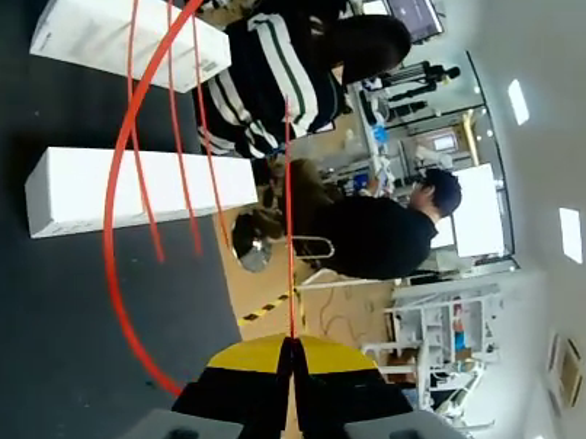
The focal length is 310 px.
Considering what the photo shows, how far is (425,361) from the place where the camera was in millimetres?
2628

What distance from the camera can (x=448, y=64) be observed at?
4929mm

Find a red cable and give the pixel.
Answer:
(112, 199)

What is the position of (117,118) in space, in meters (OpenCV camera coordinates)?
(-0.239, -0.134, 0.350)

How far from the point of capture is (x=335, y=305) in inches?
106.86

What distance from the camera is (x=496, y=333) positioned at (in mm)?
3640

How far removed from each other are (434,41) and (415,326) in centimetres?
472.1

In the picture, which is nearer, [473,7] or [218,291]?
[218,291]

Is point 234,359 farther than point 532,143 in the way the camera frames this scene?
No

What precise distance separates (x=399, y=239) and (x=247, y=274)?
3.051 ft

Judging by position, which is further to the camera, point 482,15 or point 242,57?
point 482,15

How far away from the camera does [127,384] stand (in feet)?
0.981

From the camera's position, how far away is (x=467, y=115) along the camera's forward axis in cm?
490.1

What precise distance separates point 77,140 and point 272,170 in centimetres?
188.8

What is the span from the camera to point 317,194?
59.24 inches

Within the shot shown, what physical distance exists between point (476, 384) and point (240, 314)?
1956 millimetres

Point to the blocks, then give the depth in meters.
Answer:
(82, 192), 0.208 meters

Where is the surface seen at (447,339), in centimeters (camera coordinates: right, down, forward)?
(229.2, 181.7, 392.5)

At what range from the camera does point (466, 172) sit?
185.9 centimetres
